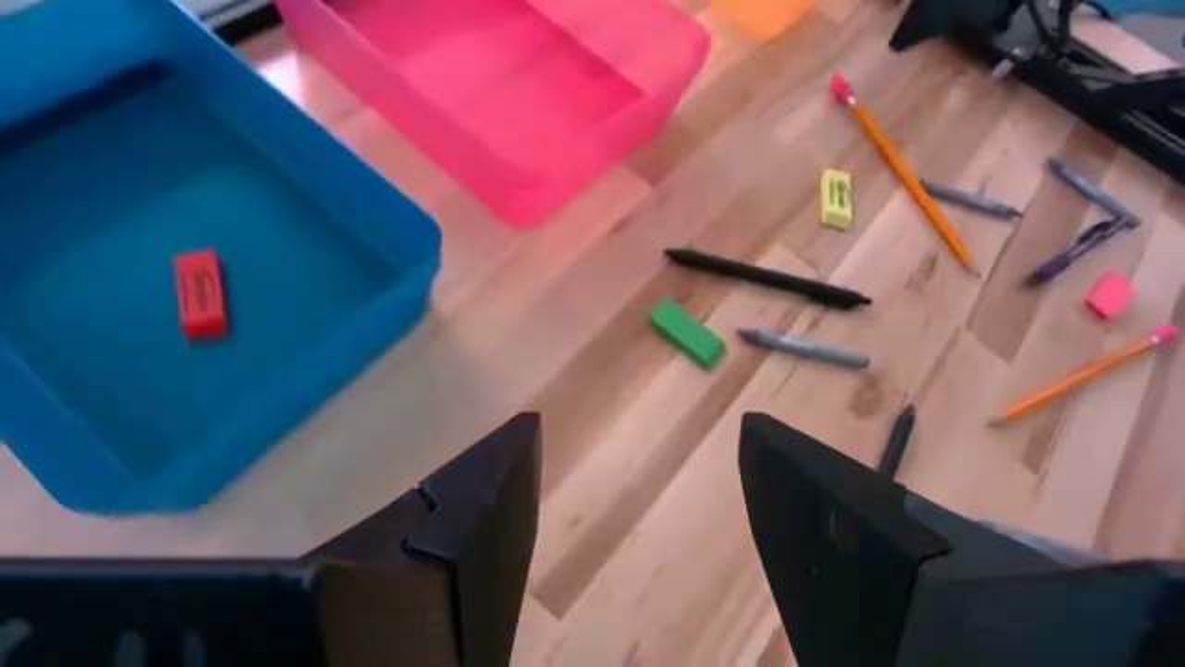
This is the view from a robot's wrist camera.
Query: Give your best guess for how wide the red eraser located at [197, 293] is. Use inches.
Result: 0.9in
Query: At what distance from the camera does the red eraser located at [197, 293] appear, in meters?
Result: 0.318m
